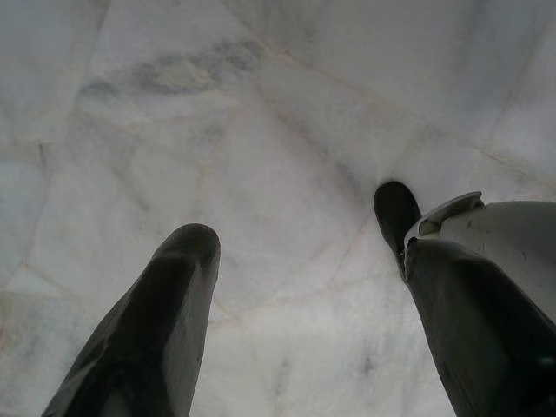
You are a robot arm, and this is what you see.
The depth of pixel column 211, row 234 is 0.10 metres.
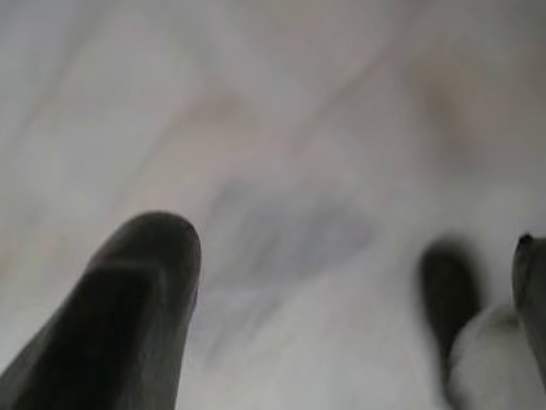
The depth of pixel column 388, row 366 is 0.66 metres.
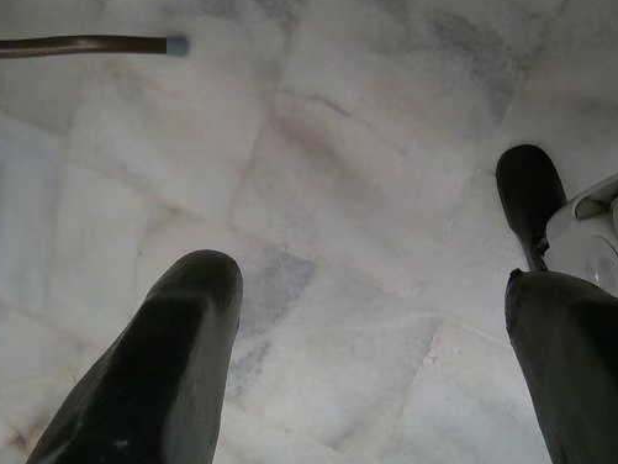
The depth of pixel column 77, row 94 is 0.76 metres.
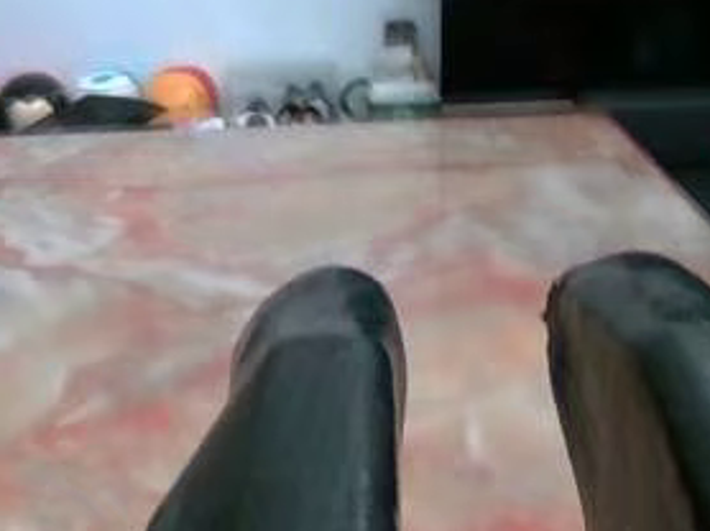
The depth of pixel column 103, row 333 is 0.53 metres.
